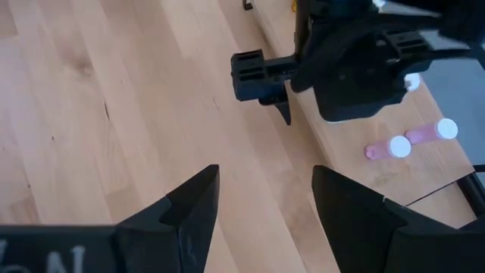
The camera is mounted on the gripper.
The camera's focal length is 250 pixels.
gripper pushed 10 cm where it points... still short of the white cap @ (399, 144)?
1: Yes 2: No
=> 1
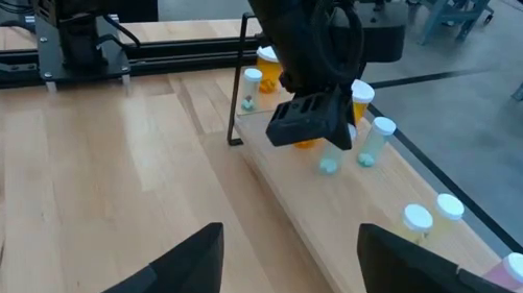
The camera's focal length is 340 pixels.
gripper pushed 68 cm where it points... still short of the bottle @ (384, 126)?
1: No 2: Yes
=> 1
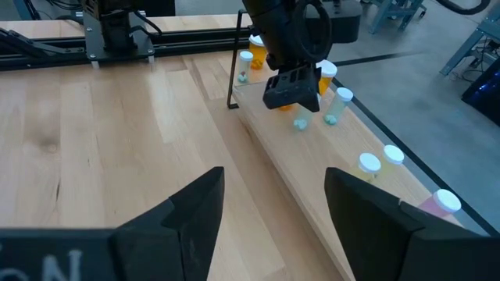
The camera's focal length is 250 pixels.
gripper pushed 50 cm where it points... still short of the bottle @ (342, 97)?
1: No 2: Yes
=> 1
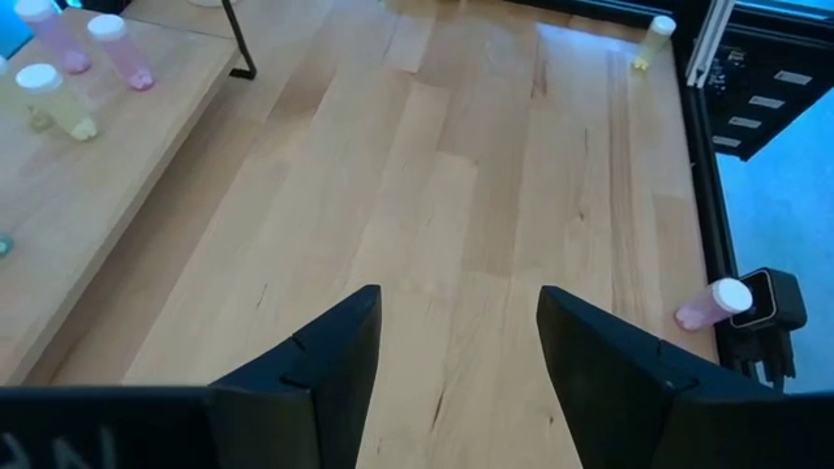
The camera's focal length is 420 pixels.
gripper pushed 10 cm where it points... still short of the yellowish bottle @ (39, 77)?
1: No 2: Yes
=> 2
